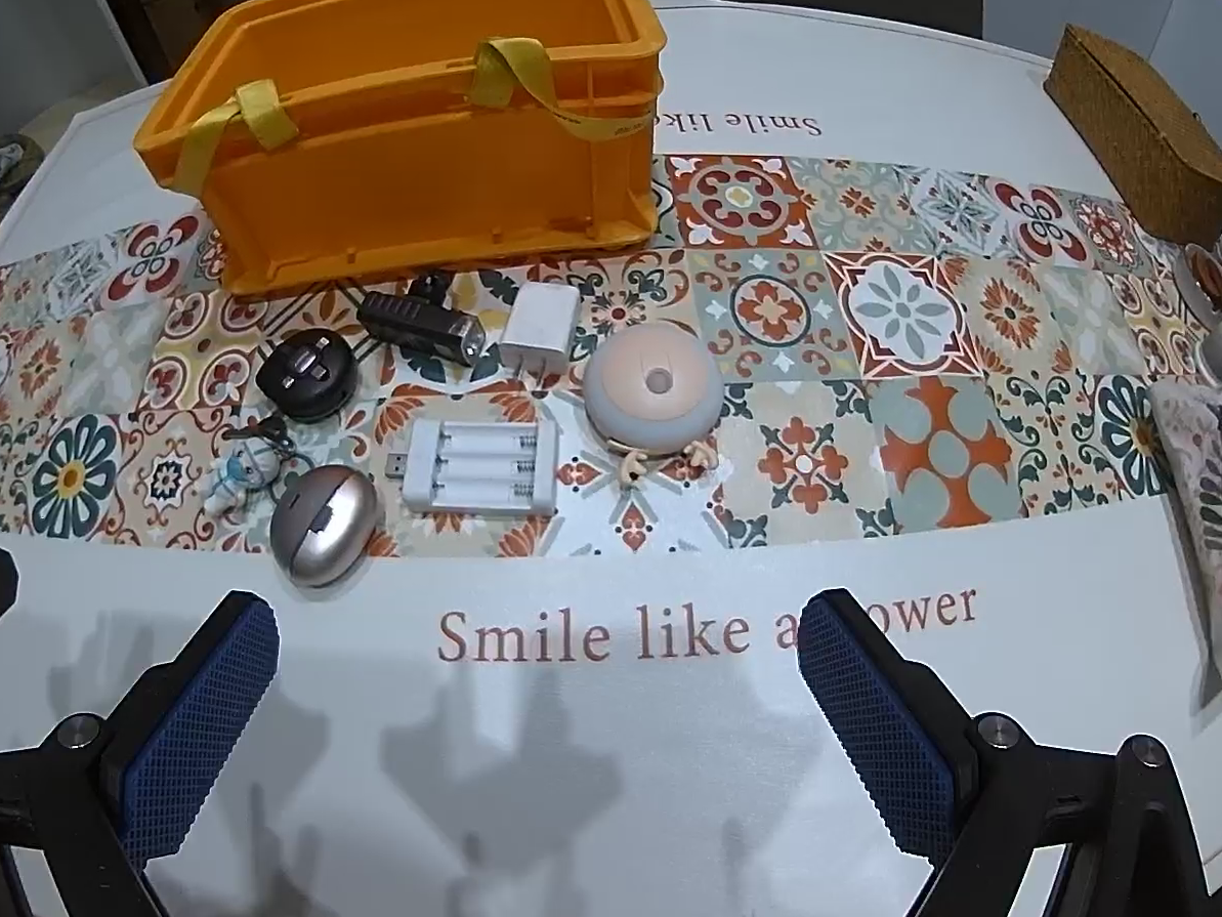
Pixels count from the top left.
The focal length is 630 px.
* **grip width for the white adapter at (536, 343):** 3.7 centimetres.
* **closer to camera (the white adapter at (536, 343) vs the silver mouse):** The silver mouse.
